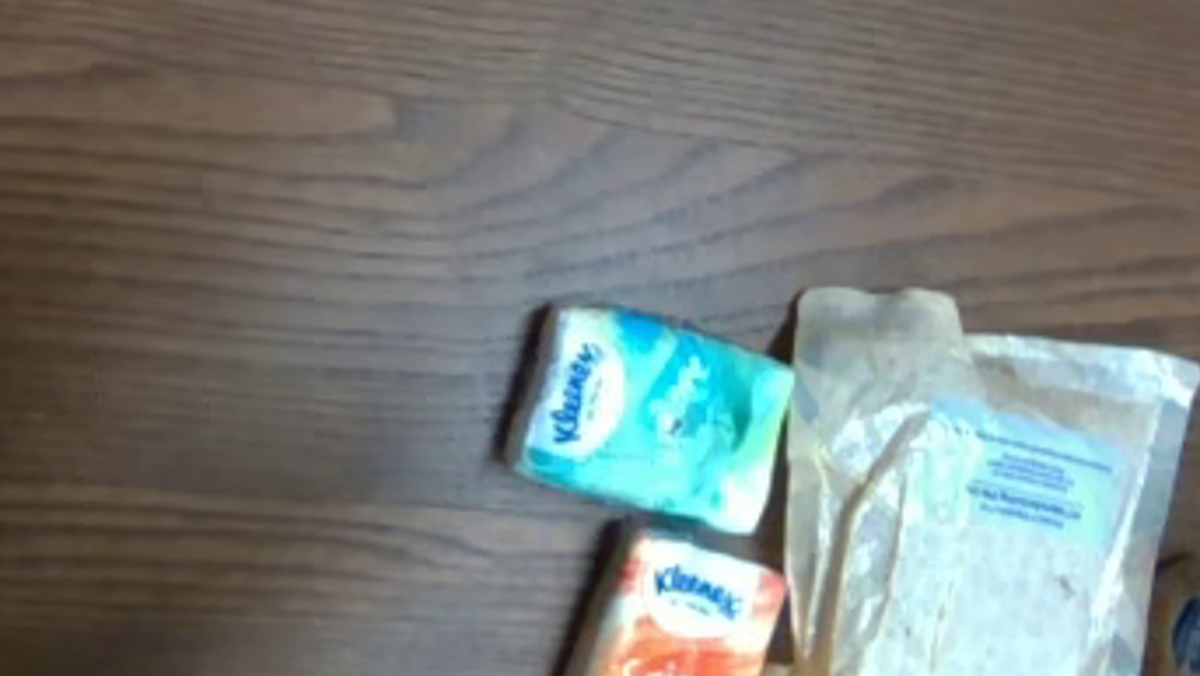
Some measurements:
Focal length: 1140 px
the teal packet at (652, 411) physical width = 5 cm
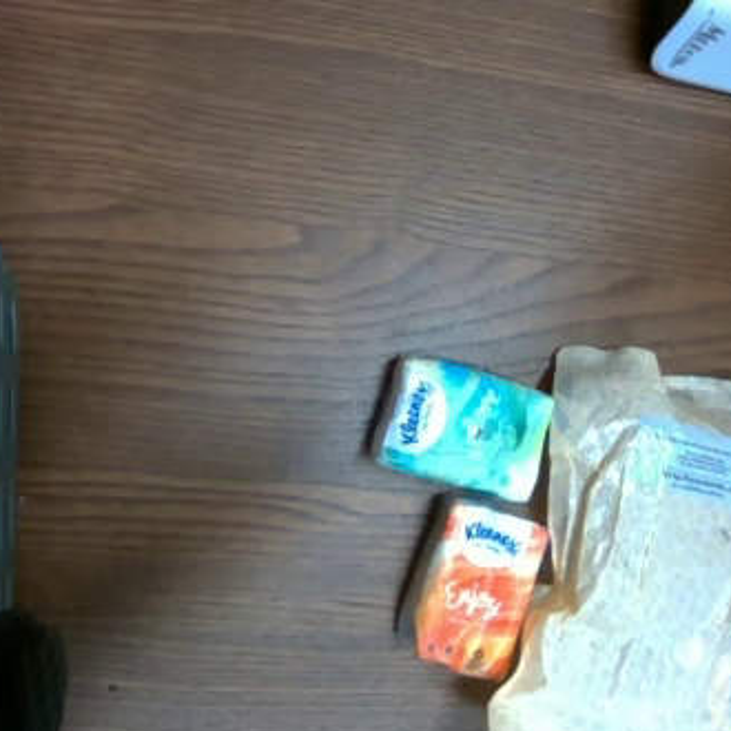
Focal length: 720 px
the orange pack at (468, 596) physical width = 5 cm
